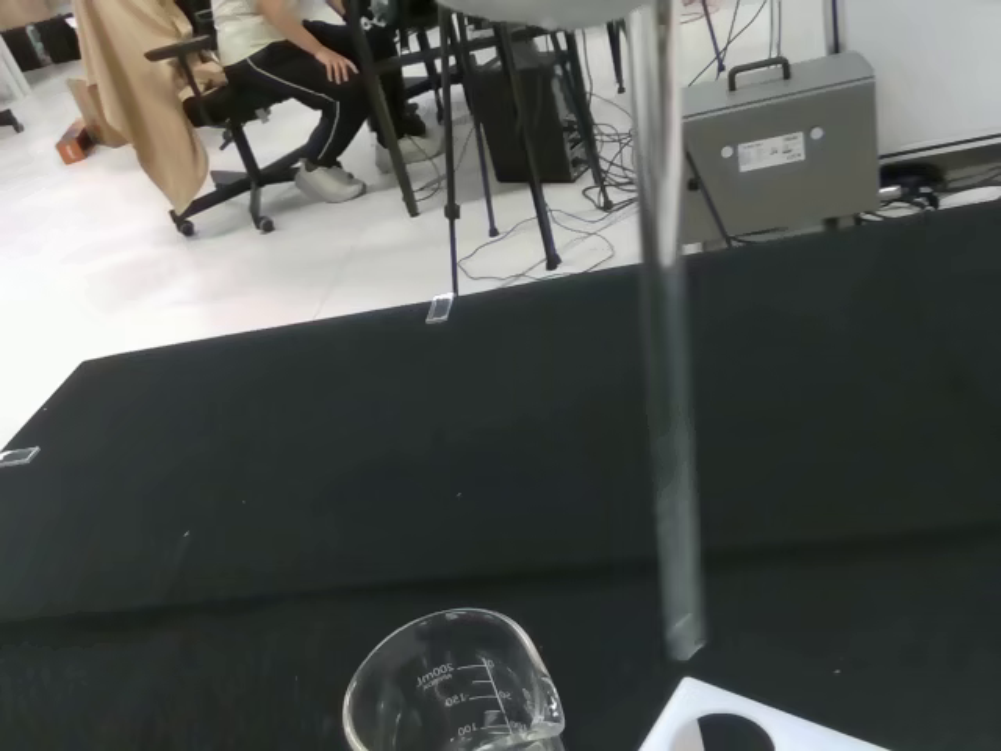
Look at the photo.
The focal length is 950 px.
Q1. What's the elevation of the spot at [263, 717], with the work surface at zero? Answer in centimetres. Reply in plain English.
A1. It's 0 centimetres up.

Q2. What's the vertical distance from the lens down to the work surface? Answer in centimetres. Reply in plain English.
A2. The camera is at 34 centimetres.

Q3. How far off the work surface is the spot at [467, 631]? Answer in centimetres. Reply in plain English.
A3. Its height is 9 centimetres.

